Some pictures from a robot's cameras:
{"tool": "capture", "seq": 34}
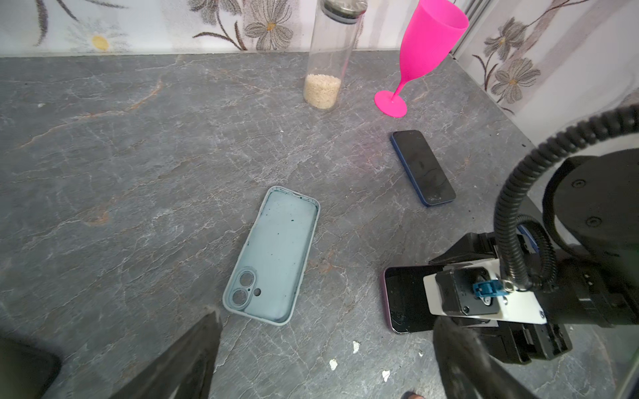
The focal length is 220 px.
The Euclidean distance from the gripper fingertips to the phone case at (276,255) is 18.7 centimeters.
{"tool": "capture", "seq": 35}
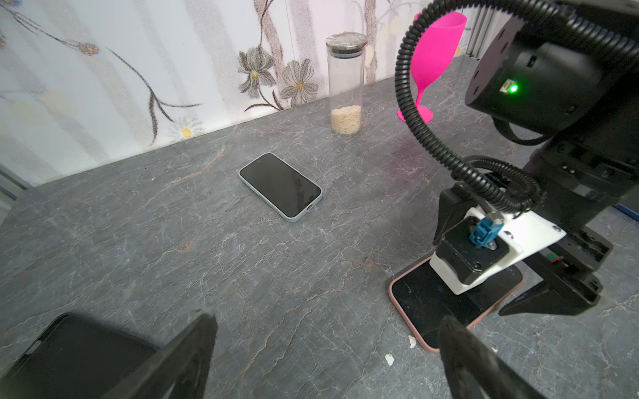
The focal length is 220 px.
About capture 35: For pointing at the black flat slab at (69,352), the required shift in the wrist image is down.
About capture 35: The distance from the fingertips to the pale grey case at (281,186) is 29.0 centimeters.
